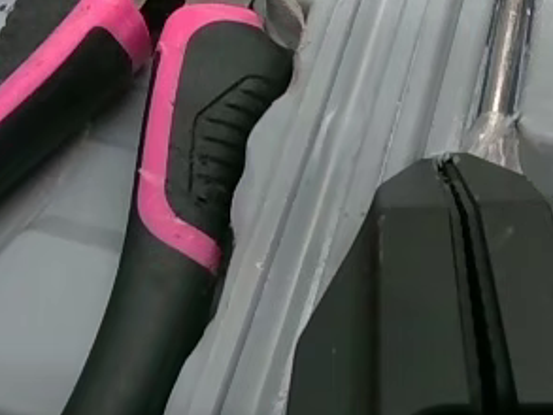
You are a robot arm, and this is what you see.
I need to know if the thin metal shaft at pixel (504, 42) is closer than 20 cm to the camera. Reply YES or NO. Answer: YES.
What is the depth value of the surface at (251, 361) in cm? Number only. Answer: 10.0
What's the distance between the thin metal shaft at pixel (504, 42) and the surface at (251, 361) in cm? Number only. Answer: 6.3
